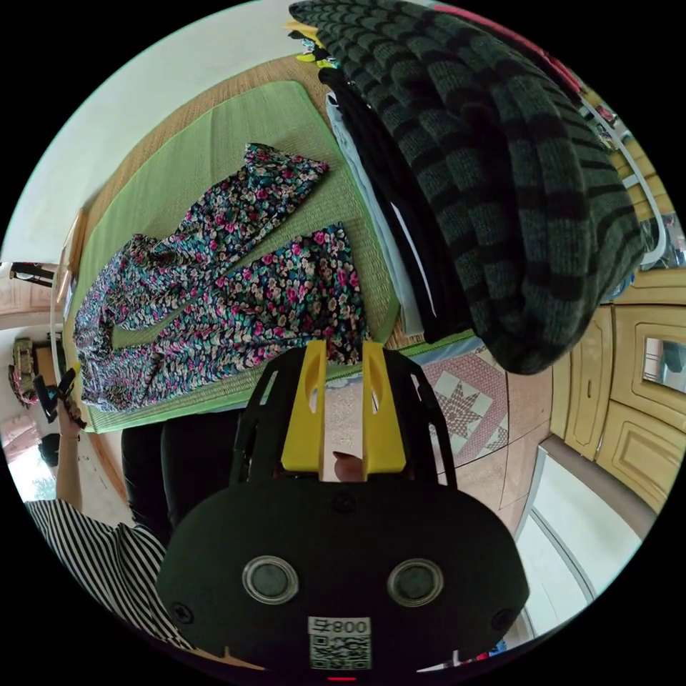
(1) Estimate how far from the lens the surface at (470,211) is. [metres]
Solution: I'd say 0.067 m.
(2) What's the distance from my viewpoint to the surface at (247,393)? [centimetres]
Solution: About 24.7 cm.
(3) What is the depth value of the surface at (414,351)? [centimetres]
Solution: 21.9 cm or so.
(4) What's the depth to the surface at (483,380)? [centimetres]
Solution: It's 72.8 cm away.
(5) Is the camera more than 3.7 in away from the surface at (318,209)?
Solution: Yes.
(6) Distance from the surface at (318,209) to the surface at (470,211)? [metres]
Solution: Around 0.206 m, point to point.
